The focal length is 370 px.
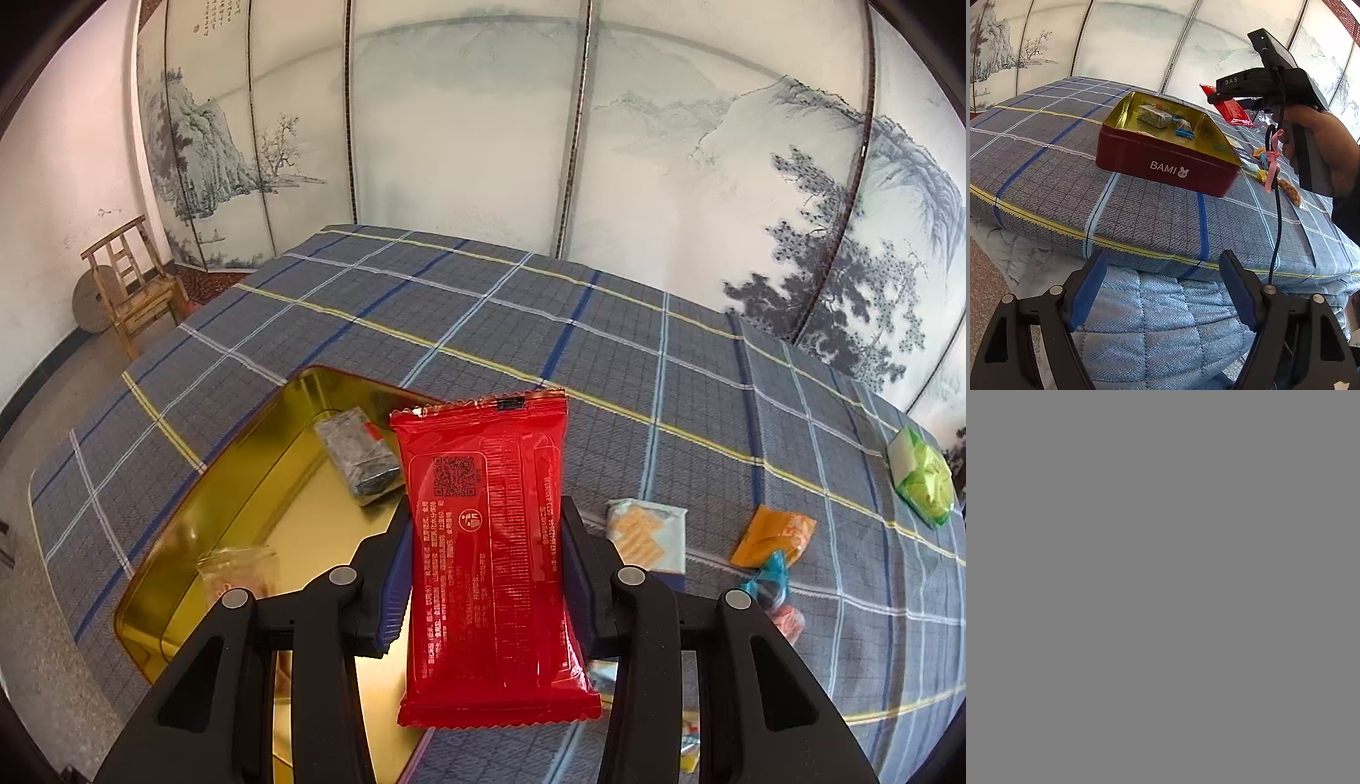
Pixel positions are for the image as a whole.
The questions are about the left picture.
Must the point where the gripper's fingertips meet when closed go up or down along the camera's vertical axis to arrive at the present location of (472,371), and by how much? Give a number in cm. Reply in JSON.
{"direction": "up", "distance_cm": 6.9}

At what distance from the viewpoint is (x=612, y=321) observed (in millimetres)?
402

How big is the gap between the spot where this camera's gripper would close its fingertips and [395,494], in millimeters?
125

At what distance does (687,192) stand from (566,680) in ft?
2.180

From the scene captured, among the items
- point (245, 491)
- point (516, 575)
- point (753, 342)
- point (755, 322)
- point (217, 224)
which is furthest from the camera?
point (217, 224)

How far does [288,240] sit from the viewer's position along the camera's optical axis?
0.986 metres

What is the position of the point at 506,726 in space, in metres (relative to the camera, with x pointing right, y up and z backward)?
(0.006, -0.089, -0.075)

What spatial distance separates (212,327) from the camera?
1.204ft

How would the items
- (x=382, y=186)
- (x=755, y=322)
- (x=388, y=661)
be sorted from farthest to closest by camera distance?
(x=382, y=186) → (x=755, y=322) → (x=388, y=661)

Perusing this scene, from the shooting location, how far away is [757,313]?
0.539 m

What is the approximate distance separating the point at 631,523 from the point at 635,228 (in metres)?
0.553

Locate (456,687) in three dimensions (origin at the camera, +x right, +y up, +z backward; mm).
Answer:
(-8, -77, -81)

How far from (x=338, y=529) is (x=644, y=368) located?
0.307 meters

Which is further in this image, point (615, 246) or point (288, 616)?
point (615, 246)

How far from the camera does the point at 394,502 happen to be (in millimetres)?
233

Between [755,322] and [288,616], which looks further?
[755,322]

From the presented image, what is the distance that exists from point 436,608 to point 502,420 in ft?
0.193

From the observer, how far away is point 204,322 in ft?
1.237

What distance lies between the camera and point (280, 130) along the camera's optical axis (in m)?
0.699

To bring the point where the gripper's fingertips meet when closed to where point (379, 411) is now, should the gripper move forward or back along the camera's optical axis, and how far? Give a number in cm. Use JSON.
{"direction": "forward", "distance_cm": 12.5}

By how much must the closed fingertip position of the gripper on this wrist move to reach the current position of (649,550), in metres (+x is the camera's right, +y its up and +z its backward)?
(0.099, -0.050, -0.069)

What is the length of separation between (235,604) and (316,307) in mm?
398

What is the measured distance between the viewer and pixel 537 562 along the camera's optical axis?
0.314 feet

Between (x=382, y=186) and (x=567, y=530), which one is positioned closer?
(x=567, y=530)

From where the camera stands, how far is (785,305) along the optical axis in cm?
49.5

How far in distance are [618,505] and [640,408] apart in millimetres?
117

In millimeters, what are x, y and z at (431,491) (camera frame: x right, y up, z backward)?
(-16, -24, -106)
